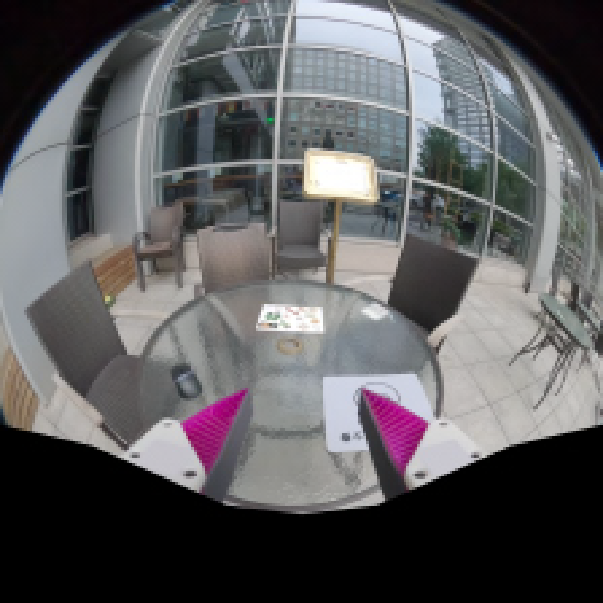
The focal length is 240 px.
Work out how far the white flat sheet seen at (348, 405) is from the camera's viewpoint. 50 centimetres.
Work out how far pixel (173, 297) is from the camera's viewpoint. 238 centimetres.
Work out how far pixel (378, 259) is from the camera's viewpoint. 316 centimetres.
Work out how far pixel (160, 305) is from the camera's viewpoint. 222 centimetres.
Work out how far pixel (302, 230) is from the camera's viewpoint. 270 centimetres.
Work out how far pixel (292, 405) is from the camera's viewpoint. 50 centimetres.
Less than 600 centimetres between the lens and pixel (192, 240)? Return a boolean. True
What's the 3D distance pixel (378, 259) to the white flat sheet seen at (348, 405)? 294 centimetres.
